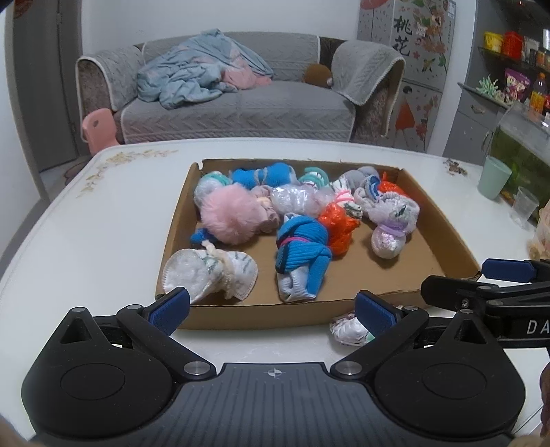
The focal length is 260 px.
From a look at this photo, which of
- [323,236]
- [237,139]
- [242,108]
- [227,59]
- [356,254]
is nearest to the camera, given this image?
[323,236]

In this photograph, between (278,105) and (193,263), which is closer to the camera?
(193,263)

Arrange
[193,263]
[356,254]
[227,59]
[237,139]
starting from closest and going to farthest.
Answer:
[193,263] < [356,254] < [237,139] < [227,59]

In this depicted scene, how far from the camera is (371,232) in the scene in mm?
317

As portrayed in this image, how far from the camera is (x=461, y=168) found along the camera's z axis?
0.53 m

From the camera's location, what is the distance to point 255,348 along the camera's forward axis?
0.20m

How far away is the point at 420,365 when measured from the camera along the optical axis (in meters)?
0.05

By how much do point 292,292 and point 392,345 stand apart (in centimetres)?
15.9

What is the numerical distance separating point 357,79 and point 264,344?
122.3 cm

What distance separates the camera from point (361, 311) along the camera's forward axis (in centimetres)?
13.2

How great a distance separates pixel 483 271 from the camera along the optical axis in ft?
0.58

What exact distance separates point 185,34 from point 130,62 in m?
0.49

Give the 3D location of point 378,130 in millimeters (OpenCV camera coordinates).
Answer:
(562, -562, 1229)

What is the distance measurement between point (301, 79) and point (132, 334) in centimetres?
173.0

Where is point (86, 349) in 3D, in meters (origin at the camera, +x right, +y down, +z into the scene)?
(-0.054, 0.033, 0.054)

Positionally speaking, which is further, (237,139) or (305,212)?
(237,139)

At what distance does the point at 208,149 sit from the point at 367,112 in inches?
39.38

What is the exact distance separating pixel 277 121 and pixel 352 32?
109.1 cm

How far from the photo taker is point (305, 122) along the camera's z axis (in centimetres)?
113.2

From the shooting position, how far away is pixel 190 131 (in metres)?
1.09

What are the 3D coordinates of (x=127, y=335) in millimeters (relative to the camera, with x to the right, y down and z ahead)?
(-55, 37, 79)

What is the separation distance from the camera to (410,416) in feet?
0.12

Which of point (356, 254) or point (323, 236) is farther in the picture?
point (356, 254)
